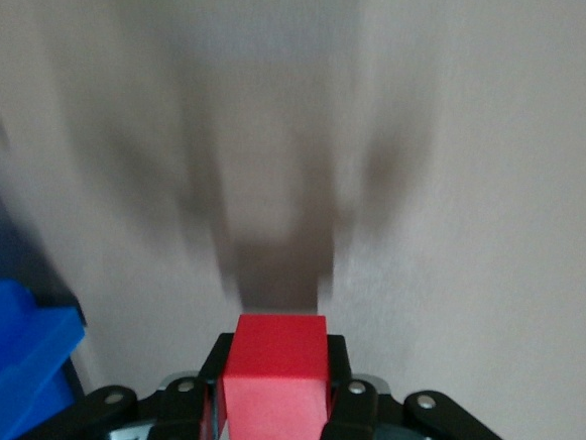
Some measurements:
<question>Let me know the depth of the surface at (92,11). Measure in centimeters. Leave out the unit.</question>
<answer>14.7</answer>
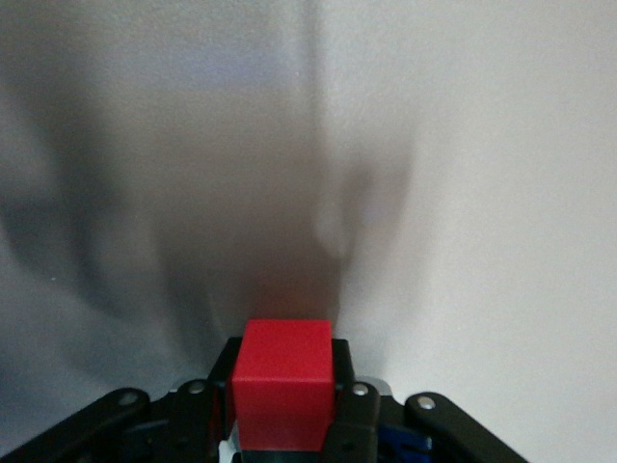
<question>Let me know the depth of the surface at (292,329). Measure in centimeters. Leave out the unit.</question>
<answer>15.1</answer>
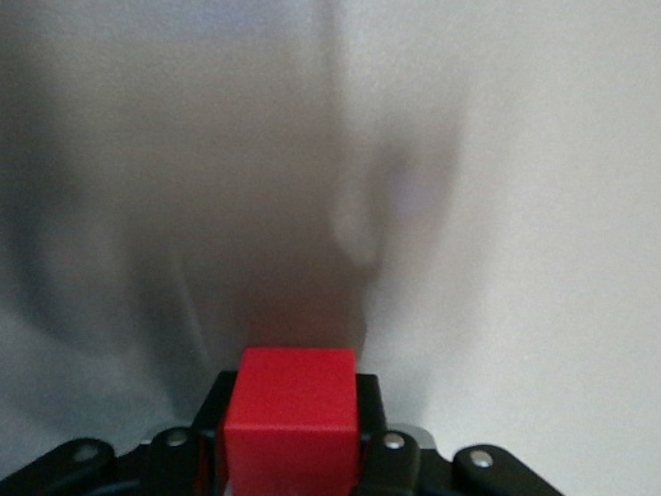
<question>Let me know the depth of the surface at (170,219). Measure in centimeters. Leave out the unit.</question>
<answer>13.5</answer>
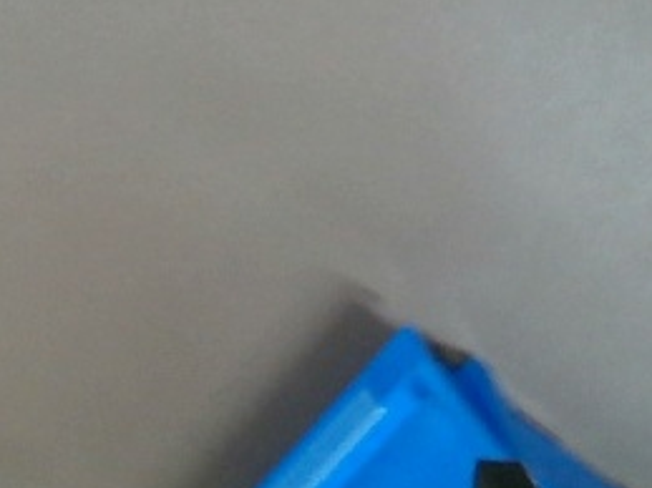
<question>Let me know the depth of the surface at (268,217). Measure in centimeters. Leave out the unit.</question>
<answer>66.0</answer>
